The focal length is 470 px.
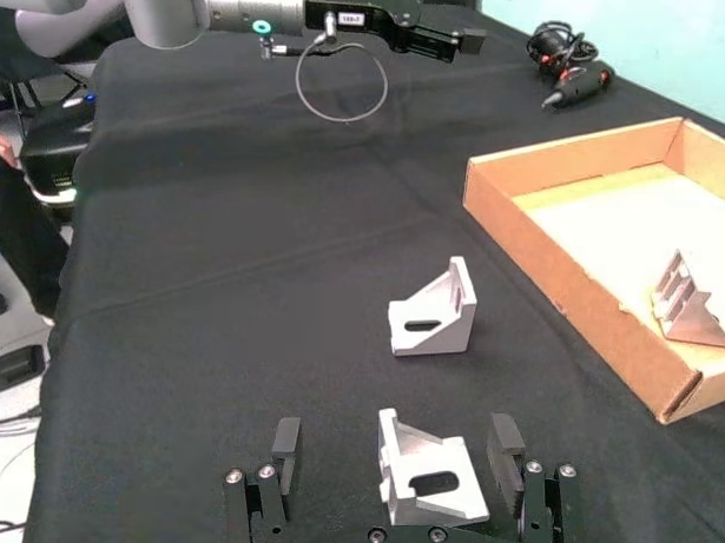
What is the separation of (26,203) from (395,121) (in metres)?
1.01

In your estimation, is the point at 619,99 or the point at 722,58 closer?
the point at 619,99

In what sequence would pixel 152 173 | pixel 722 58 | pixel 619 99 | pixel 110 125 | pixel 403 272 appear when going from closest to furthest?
pixel 403 272
pixel 152 173
pixel 110 125
pixel 619 99
pixel 722 58

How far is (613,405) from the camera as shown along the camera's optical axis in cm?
23.2

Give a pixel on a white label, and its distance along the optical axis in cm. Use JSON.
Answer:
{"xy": [348, 20], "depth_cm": 38.0}

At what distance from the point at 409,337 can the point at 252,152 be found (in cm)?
25.8

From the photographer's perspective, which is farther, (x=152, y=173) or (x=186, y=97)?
(x=186, y=97)

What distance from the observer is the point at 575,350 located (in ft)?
0.84

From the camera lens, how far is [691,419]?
22.6 centimetres

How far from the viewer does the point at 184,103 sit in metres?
0.51

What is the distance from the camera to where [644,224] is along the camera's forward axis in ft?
1.12

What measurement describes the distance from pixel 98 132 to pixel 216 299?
29.2cm

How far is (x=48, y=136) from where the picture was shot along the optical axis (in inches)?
60.48

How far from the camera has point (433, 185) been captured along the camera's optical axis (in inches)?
15.04

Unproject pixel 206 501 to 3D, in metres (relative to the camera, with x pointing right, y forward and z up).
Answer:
(-0.068, 0.201, -0.100)

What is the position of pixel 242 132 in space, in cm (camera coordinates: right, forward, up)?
(-11.8, 45.5, 13.7)

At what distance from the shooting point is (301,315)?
0.914 ft

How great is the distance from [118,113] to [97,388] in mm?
361
